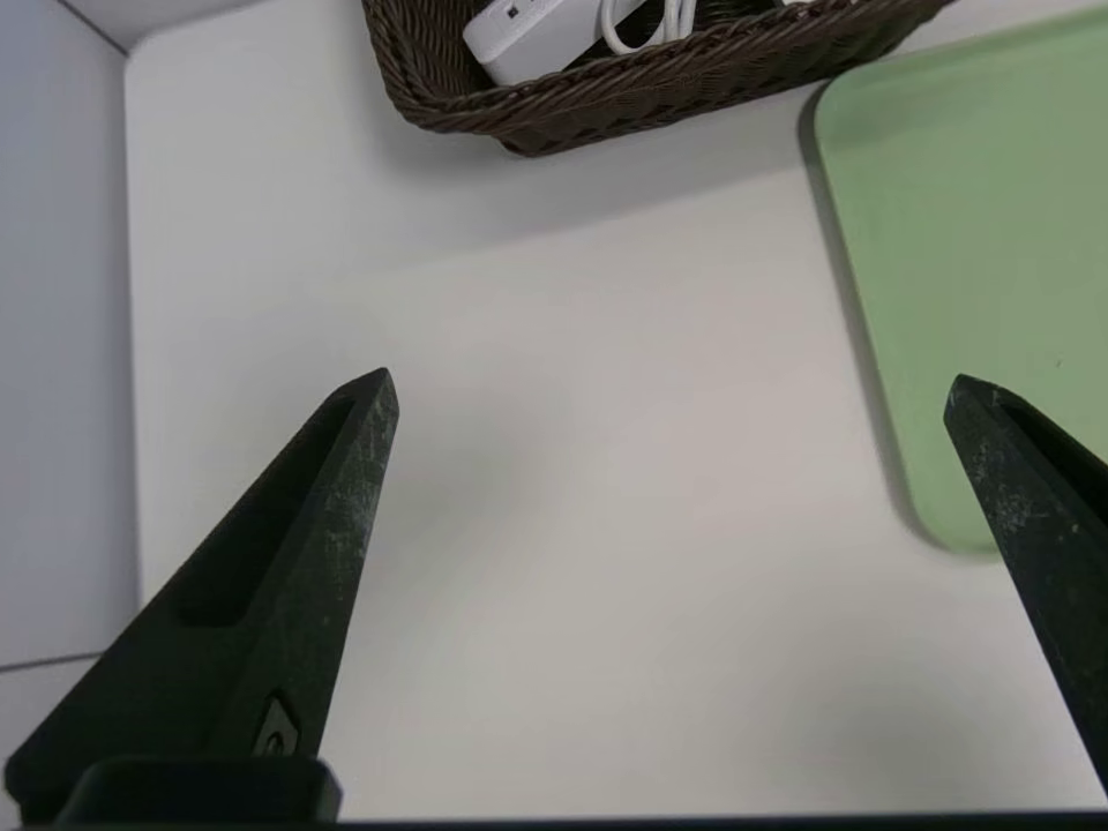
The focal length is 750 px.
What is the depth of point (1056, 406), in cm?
36.2
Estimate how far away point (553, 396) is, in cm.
41.1
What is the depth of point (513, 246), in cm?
43.5
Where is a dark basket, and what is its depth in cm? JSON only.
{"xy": [761, 50], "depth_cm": 32.8}
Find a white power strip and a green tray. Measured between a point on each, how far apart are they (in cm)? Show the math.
White power strip: at (530, 36), depth: about 38.1 cm
Green tray: at (1094, 165), depth: about 38.3 cm
Offset across the image: about 30.0 cm
Depth offset = 38.3 - 38.1 = 0.2 cm
Distance = sqrt(offset across the image^2 + depth offset^2) = sqrt(30.0^2 + 0.2^2) = 30.0 cm
